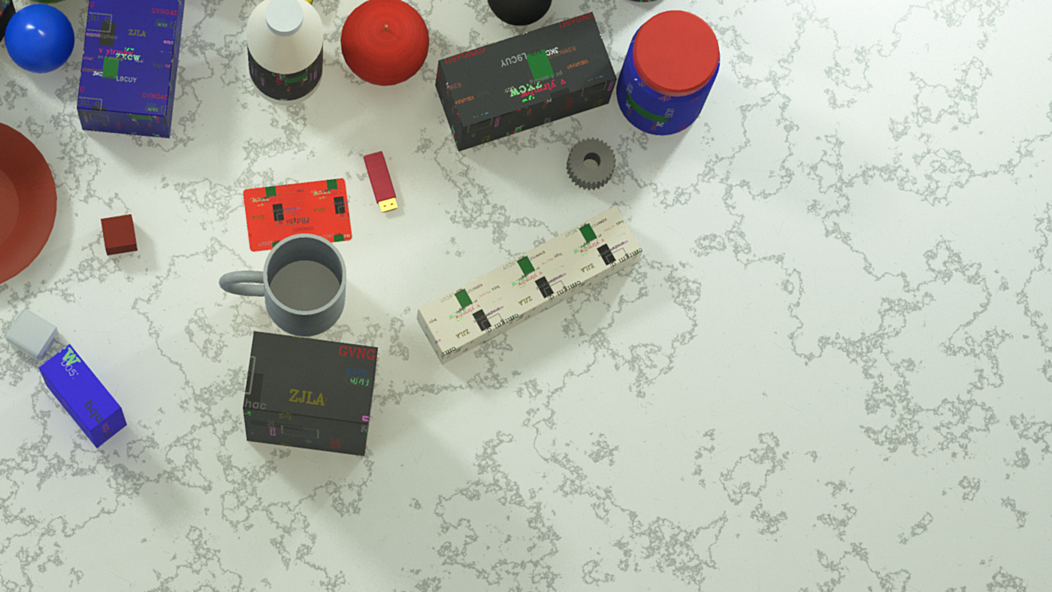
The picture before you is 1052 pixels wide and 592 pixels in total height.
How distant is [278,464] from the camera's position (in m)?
2.619

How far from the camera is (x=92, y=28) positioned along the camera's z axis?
2.615m

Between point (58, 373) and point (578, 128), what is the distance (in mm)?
489

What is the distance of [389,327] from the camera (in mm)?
2650

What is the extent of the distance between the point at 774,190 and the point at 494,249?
243 millimetres

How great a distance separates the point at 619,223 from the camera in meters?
2.640

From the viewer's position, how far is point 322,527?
261.1cm

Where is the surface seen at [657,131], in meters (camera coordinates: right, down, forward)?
(0.111, -0.139, 2.680)

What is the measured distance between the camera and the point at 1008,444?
266.3 centimetres

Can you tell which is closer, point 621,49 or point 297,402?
point 297,402

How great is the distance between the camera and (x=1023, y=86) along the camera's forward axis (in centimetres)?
273.0

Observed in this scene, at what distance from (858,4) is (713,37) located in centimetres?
20.5

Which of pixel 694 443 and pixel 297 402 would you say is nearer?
pixel 297 402

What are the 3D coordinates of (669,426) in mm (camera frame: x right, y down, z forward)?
(119, 108, 2647)

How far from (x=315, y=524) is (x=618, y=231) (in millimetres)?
347

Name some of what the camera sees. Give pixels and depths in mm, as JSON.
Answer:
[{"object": "box", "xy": [309, 393], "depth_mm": 2477}, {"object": "jar", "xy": [668, 72], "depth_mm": 2577}]

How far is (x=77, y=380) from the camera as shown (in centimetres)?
254.1
